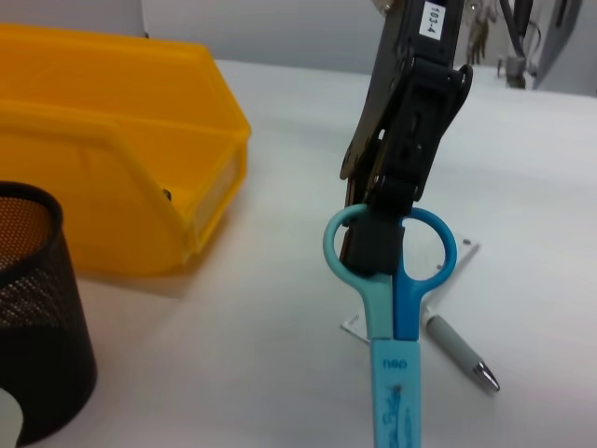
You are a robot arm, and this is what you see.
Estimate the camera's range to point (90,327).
13.8 inches.
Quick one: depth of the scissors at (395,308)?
9.2 inches.
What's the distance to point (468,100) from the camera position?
26.2 inches.
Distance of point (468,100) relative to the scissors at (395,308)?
19.6 inches.
